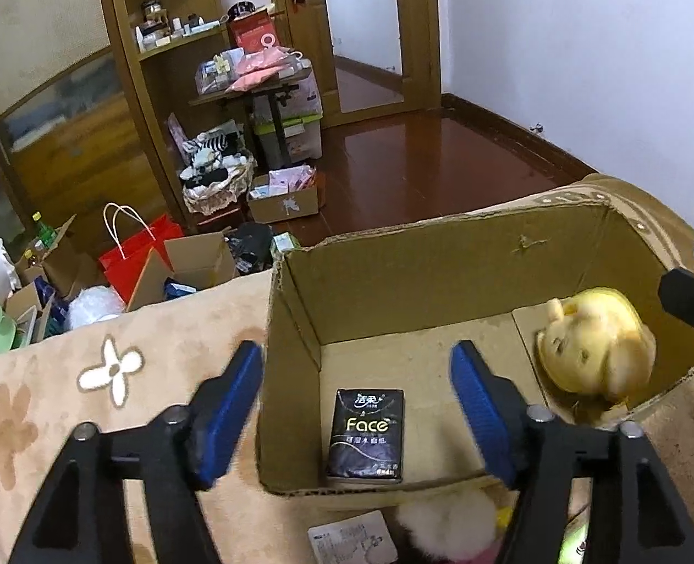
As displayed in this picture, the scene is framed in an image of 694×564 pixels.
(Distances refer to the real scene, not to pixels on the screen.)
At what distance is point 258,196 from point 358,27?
1.18 metres

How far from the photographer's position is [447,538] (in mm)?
136

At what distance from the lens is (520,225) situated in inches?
8.05

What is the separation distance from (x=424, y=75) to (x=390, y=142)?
0.56 meters

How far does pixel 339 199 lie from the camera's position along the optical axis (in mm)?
1267

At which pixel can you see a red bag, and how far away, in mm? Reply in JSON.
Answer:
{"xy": [142, 257], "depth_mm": 687}

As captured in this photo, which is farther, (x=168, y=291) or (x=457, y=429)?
(x=168, y=291)

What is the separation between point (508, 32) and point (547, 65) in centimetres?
27.5

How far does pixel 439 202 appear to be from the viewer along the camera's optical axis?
3.941ft

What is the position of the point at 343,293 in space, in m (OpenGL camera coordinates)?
(-0.003, -0.008, -0.237)

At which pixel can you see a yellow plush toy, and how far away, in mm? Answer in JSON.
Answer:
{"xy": [599, 345], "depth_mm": 160}

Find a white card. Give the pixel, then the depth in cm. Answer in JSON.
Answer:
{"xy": [351, 543], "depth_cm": 17.0}

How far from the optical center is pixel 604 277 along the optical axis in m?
0.21

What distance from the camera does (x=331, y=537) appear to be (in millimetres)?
175

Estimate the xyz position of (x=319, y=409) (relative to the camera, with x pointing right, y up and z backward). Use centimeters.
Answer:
(-2.1, -9.5, -23.9)

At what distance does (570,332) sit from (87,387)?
43.8 cm

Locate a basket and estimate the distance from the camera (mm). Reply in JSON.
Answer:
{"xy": [219, 186], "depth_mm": 1025}

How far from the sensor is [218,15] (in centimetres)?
91.5

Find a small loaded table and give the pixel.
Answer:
(266,88)

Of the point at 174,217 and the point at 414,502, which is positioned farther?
the point at 174,217

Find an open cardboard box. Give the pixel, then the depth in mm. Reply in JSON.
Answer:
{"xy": [417, 252], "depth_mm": 214}

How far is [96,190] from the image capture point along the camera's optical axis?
1.02m

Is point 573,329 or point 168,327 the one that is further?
point 168,327
